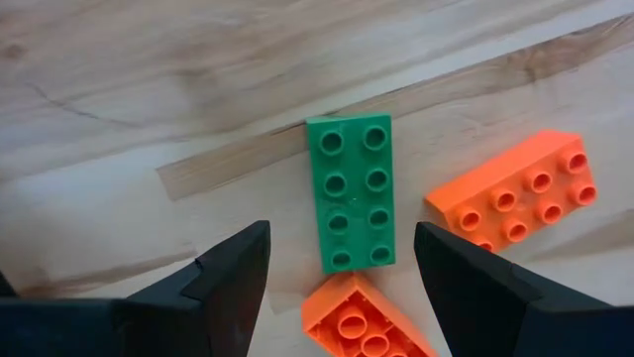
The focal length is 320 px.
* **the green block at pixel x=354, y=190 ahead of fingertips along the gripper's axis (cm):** 2.4
